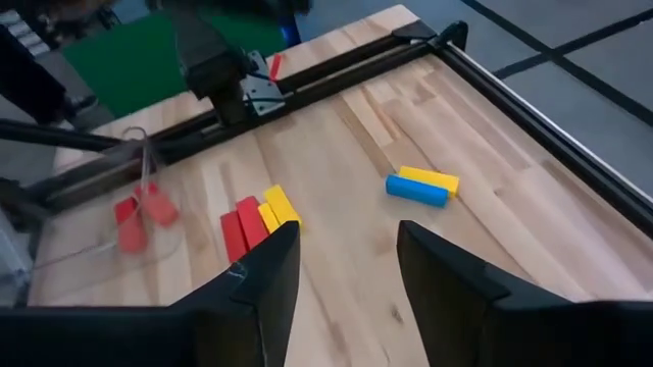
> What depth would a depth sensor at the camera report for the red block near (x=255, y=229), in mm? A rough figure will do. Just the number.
432
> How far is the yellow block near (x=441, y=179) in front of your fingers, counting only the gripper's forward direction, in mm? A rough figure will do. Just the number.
295
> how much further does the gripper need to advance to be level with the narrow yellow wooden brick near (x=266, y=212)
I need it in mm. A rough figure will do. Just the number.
297
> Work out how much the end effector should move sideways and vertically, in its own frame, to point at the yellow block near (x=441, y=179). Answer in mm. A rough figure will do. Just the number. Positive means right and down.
(134, 90)
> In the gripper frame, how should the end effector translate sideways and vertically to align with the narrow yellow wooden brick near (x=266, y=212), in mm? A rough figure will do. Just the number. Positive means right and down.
(-88, 137)
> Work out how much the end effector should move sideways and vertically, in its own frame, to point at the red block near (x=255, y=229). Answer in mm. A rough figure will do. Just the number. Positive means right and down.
(-102, 156)
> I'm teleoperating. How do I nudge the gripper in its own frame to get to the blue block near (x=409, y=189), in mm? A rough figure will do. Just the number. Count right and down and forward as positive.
(94, 100, 289)
